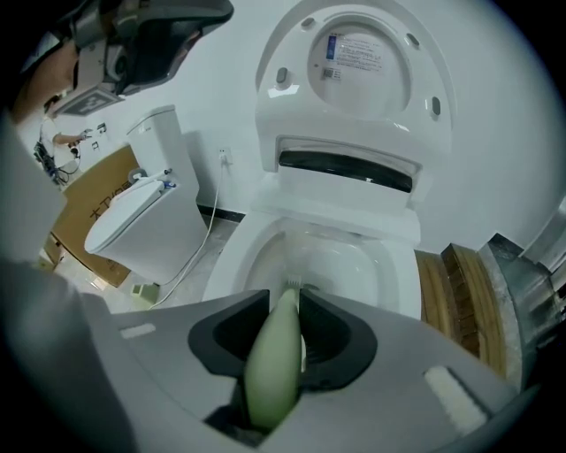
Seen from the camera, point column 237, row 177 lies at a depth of 60.4 cm.
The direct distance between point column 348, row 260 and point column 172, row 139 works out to 75.9 cm.
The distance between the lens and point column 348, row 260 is 34.0 cm.
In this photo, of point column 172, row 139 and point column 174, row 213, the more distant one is point column 174, row 213.
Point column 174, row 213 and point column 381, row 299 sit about 76.3 cm from each other.
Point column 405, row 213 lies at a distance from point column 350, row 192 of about 14.7 cm.
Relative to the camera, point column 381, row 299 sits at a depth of 21.2 cm.
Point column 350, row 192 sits 24.9 cm from the camera.
